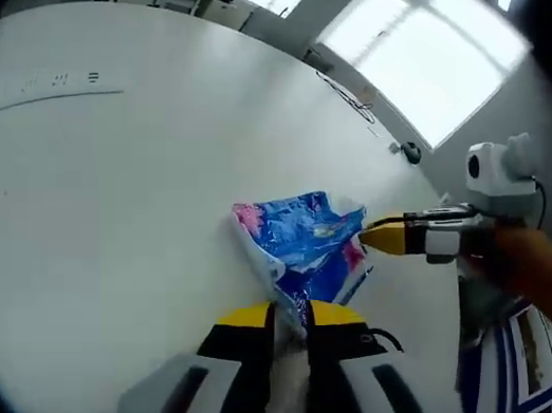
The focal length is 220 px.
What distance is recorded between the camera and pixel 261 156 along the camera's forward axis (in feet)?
0.769

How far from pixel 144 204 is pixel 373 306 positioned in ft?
0.726

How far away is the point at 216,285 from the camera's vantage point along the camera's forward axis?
0.126 meters

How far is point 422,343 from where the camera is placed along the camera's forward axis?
0.201m

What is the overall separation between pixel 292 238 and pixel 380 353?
12.2 cm

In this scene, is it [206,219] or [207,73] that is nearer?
[206,219]

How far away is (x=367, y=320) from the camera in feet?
0.582

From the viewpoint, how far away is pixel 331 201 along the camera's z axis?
266 millimetres

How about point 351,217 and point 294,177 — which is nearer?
point 351,217

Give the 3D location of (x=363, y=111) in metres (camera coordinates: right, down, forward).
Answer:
(0.478, -0.531, 1.090)

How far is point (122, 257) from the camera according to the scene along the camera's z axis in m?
0.100

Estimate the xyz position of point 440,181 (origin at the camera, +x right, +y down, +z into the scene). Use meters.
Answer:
(1.429, -0.222, 1.550)

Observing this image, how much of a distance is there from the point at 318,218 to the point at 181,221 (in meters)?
0.129

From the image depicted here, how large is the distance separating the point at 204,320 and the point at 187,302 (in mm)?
14

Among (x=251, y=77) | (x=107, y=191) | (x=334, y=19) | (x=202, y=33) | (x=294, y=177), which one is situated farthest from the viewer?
(x=334, y=19)

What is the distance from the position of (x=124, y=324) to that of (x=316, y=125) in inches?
16.86

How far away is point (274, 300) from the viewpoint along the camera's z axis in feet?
0.455

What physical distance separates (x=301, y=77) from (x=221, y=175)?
0.660 m

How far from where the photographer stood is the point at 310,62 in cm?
177.6

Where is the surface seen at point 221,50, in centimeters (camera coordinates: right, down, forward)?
(-13.0, -35.2, 40.3)

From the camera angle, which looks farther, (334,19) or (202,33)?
(334,19)

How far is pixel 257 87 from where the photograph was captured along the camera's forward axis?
36.3 centimetres

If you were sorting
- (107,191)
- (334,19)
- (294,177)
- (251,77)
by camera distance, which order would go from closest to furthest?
(107,191), (294,177), (251,77), (334,19)
